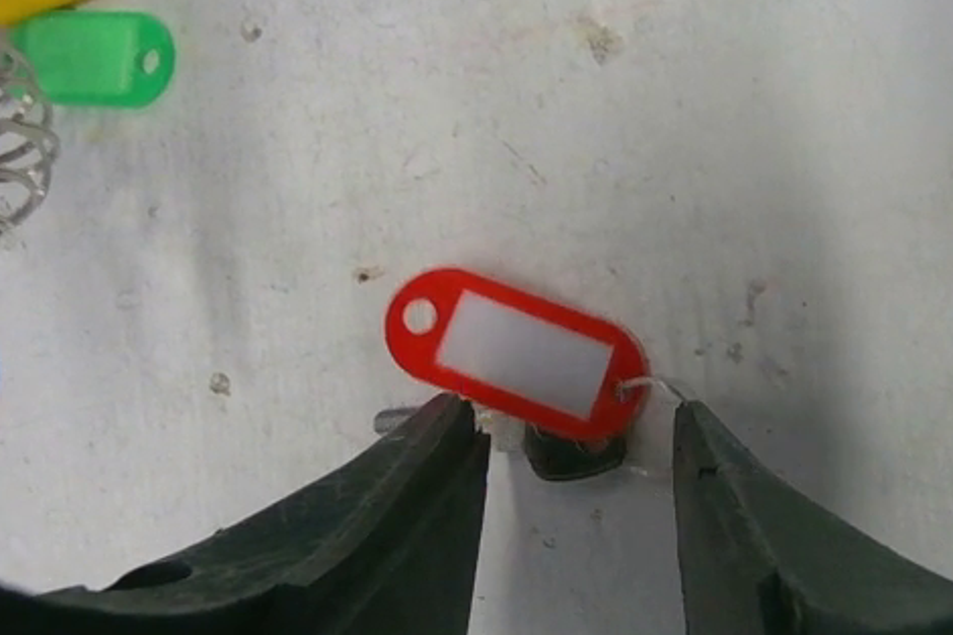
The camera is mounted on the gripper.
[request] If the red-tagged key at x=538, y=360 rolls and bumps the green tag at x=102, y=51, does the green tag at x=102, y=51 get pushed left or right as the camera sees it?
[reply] left
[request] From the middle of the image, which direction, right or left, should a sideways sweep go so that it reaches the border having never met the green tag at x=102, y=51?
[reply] right
